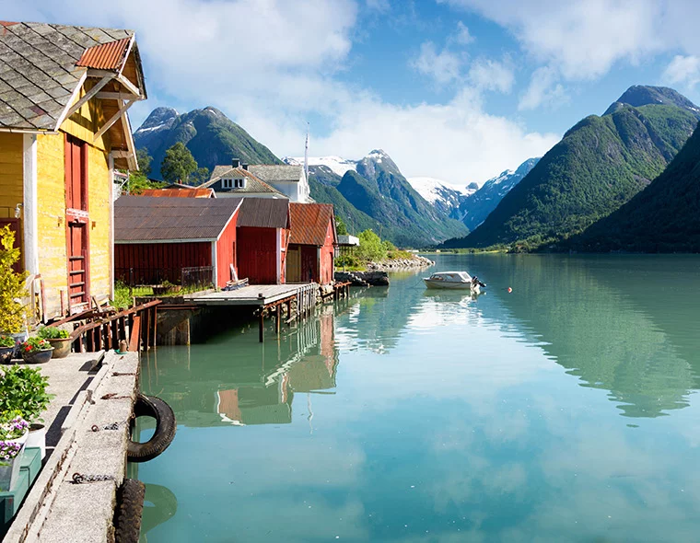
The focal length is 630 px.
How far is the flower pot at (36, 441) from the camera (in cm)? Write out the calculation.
Edges: (42, 423), (42, 459)
Physical size ≈ 36.6 cm
Size in pixels = 459 - 423 = 36 px
Distance from the camera = focal length × physical size / size in pixels = 630 × 36.6 / 36 = 640.5 cm
